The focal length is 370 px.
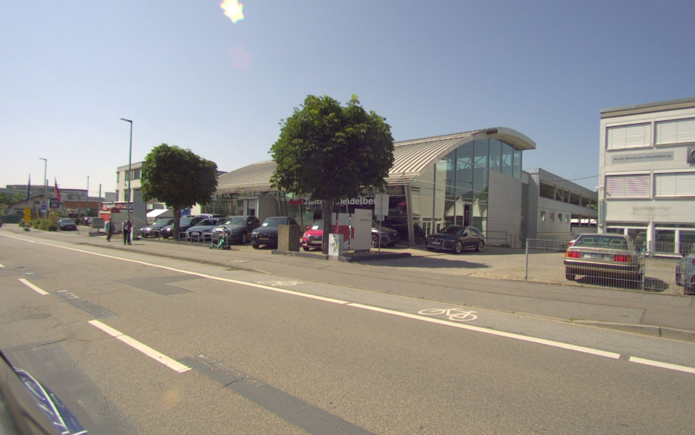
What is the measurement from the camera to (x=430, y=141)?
28.5 meters

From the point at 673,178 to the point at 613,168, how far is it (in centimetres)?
293

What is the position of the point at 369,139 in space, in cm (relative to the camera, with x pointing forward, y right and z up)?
(1503, 87, 304)

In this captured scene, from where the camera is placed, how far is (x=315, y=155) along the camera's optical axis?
14.0 metres

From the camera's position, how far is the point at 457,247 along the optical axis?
67.4 feet

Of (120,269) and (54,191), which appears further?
(54,191)

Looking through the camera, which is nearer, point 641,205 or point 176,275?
point 176,275

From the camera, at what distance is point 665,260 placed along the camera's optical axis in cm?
825

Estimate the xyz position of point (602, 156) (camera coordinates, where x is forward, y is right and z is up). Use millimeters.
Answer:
(23969, 16345, 3827)

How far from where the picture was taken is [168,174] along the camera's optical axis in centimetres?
2368

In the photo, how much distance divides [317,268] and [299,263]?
124 centimetres

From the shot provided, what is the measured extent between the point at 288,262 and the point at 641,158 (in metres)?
22.3

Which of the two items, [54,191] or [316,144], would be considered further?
[54,191]

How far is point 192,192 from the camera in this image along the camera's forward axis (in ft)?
81.7

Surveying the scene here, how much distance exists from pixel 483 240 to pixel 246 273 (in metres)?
16.0

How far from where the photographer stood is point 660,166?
22072 mm

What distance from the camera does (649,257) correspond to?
8.43 m

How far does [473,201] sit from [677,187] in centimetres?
1192

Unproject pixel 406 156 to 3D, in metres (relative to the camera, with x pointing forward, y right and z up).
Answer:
(24.57, 3.85, 3.87)

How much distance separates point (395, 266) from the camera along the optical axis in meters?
13.1

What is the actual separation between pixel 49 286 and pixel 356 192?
11.7 meters

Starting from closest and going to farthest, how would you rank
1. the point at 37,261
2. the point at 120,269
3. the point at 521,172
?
1. the point at 120,269
2. the point at 37,261
3. the point at 521,172

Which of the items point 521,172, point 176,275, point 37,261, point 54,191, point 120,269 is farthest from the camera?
point 54,191
